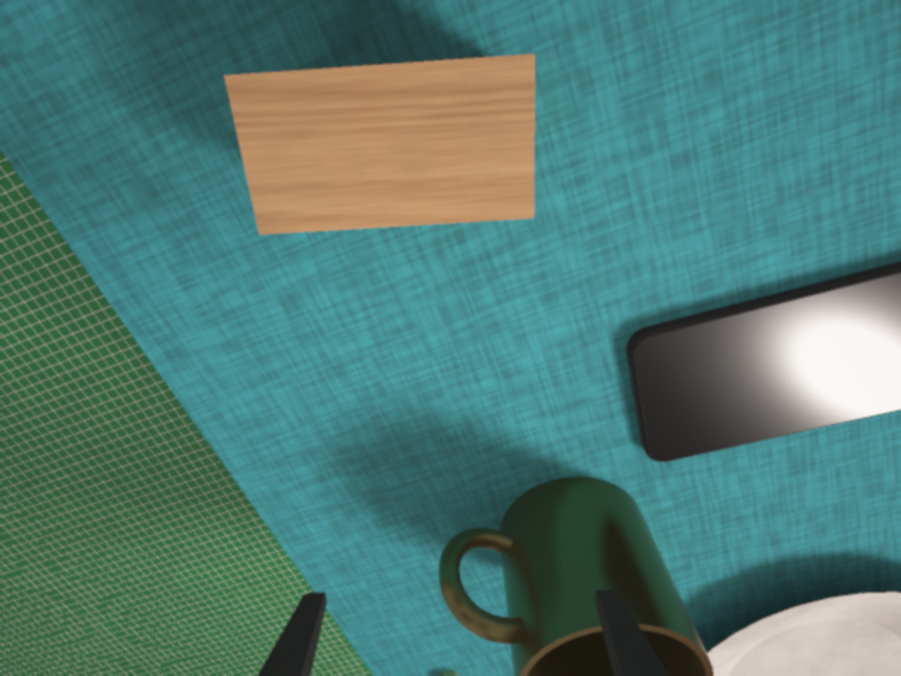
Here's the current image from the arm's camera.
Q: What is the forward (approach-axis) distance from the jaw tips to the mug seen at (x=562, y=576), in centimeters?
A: Along the gripper's pointing direction, the mug seen at (x=562, y=576) lies ahead of the fingertips by 6.0 centimeters.
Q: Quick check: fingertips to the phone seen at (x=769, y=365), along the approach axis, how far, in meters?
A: Along the tool axis, the phone seen at (x=769, y=365) sits beyond the tool tip by 0.110 meters.
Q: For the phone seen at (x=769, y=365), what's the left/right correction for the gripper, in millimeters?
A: The TCP must translate sideways to align with the phone seen at (x=769, y=365), by 142 millimeters to the right.
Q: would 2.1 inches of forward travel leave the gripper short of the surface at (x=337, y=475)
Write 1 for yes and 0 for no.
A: 1
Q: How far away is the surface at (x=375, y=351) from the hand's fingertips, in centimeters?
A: From the fingertips, the distance to the surface at (x=375, y=351) comes to 12.5 centimeters.
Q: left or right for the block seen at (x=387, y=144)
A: In this image, the block seen at (x=387, y=144) sits on the gripper's left.
